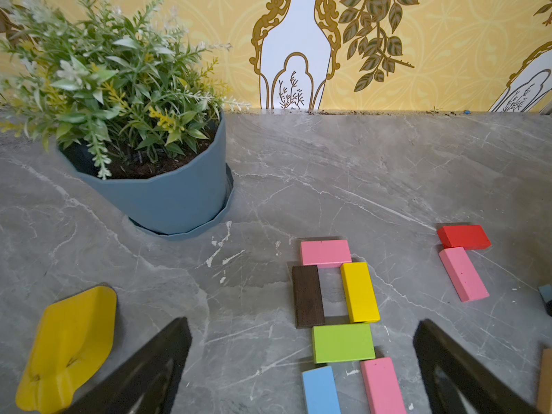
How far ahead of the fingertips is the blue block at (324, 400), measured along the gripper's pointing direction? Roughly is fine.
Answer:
0.05 meters
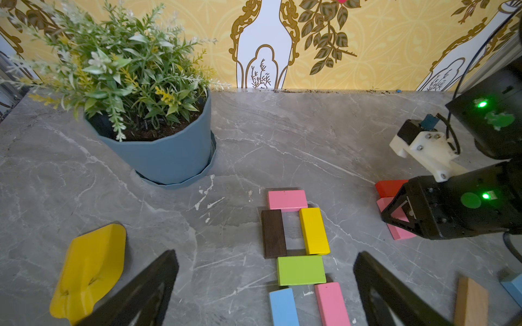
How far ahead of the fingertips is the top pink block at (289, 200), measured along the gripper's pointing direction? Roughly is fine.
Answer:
0.16 meters
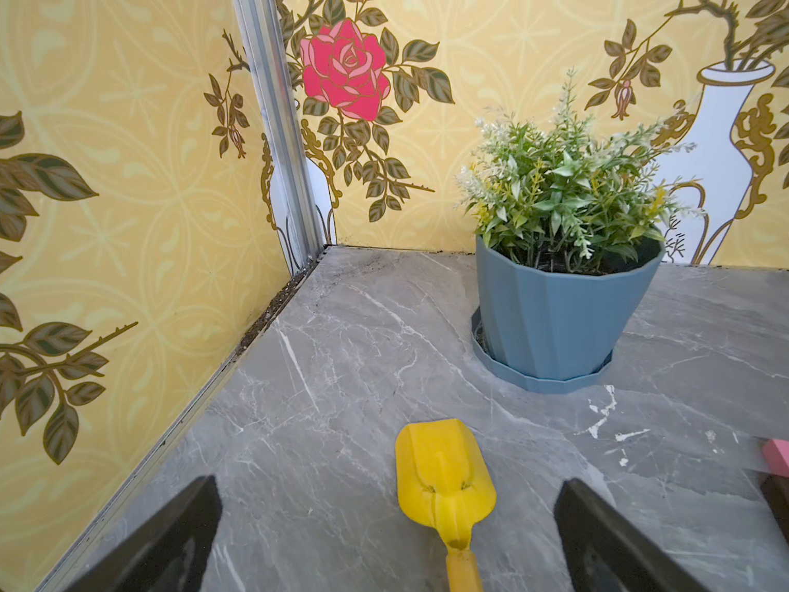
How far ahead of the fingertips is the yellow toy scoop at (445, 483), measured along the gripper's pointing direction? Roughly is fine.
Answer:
0.09 meters
